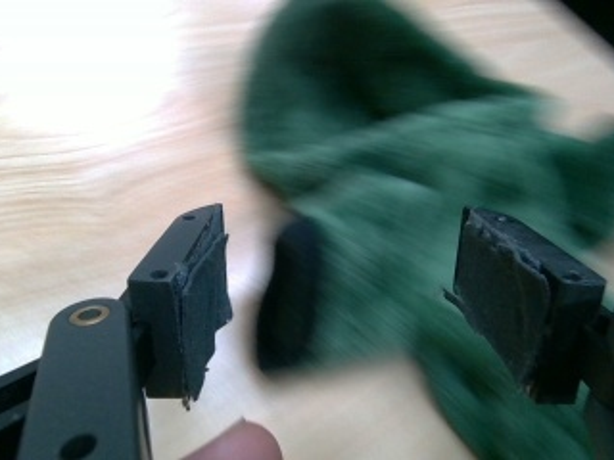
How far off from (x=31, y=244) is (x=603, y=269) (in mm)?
266

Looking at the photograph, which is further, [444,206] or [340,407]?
[444,206]

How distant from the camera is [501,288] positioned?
8.5 cm

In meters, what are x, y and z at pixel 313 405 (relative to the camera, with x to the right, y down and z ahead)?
(0.002, 0.058, 0.138)

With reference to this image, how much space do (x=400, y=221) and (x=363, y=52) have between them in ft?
0.294

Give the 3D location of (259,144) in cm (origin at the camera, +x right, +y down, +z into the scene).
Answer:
(-2.1, -3.8, 18.3)

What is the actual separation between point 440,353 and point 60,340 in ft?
0.439

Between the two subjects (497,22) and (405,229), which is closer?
(405,229)

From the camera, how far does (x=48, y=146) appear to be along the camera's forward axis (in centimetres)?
15.5

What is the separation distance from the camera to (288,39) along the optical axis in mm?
196

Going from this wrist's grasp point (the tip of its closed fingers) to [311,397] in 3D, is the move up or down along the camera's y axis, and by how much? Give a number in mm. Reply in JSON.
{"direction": "down", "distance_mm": 49}

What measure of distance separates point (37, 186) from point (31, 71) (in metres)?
0.059

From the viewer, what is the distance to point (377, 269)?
152 millimetres

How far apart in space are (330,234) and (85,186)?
0.092 metres

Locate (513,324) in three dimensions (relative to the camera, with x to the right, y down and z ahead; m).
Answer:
(0.040, 0.018, 0.081)

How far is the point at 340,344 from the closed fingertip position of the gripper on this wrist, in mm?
47

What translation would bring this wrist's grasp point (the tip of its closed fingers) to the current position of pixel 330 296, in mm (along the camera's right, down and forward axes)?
(0, 15, 30)

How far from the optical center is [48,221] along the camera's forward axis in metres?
0.141

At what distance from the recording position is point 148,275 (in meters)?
0.069

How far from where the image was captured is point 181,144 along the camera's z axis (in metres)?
0.176

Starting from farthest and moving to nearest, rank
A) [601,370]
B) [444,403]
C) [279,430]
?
1. [444,403]
2. [279,430]
3. [601,370]

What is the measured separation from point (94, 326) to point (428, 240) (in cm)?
13.2

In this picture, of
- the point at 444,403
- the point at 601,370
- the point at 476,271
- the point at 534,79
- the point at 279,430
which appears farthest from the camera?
the point at 534,79

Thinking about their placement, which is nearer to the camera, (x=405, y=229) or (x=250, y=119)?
(x=405, y=229)

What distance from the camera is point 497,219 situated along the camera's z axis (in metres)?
0.094

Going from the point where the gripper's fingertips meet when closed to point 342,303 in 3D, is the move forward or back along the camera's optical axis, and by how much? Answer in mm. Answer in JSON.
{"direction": "forward", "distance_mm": 32}

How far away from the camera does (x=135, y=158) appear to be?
16.5cm
